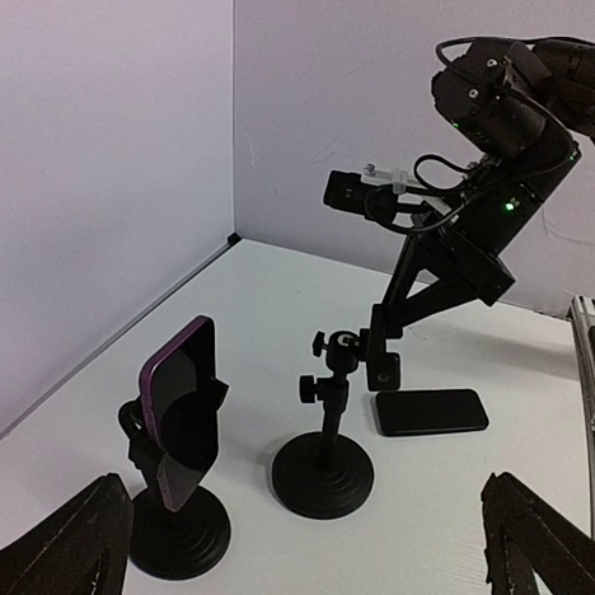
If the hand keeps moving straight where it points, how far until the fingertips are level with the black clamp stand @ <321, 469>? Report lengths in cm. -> Roughly 25.1cm ahead of the tips.
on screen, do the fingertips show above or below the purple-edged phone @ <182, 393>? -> The fingertips appear below the purple-edged phone @ <182, 393> in the image.
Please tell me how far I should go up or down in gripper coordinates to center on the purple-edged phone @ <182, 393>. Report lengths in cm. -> Move 8.3cm down.
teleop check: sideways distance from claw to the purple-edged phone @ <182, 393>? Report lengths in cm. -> Something like 7.6cm left.
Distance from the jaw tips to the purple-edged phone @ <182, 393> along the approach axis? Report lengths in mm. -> The purple-edged phone @ <182, 393> is 141mm ahead.
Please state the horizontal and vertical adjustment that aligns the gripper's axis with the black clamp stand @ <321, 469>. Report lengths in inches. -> The gripper should go 0.7in right and 11.1in down.
